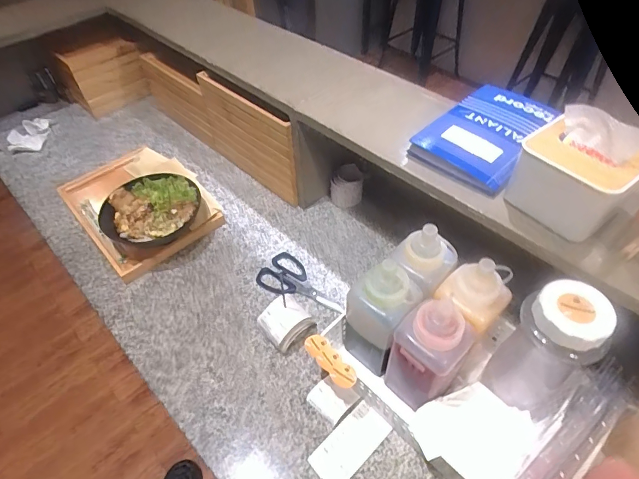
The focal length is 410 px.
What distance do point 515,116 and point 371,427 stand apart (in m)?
0.493

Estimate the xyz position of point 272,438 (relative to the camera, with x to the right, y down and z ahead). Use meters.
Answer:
(-0.065, 0.277, 0.574)

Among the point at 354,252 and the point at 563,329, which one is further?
the point at 354,252

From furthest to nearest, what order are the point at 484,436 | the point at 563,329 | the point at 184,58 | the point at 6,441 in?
the point at 6,441 → the point at 184,58 → the point at 484,436 → the point at 563,329

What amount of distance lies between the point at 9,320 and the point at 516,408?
1.767m

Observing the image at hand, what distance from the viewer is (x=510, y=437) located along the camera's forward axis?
0.490 meters

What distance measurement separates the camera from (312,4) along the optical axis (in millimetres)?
2603

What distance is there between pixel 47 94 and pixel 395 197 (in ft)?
3.126

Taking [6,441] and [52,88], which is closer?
[52,88]

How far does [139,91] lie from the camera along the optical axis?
1.076 metres

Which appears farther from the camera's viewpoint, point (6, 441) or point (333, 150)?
point (6, 441)

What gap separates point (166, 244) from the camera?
2.579ft

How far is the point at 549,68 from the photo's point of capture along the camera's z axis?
2.211 meters

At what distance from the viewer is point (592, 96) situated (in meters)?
2.027

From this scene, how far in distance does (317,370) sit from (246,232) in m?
0.321

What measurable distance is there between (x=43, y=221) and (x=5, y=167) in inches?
8.60

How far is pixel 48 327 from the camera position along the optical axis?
5.011 ft

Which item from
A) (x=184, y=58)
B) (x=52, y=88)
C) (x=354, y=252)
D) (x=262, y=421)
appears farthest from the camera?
(x=52, y=88)

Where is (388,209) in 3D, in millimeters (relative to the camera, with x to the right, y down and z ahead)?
(133, -58, 799)

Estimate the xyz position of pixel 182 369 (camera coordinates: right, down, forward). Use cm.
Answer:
(-21.4, 20.3, 64.6)

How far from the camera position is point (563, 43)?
2113mm

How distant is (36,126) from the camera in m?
1.008

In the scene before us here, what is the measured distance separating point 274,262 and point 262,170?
0.228 meters
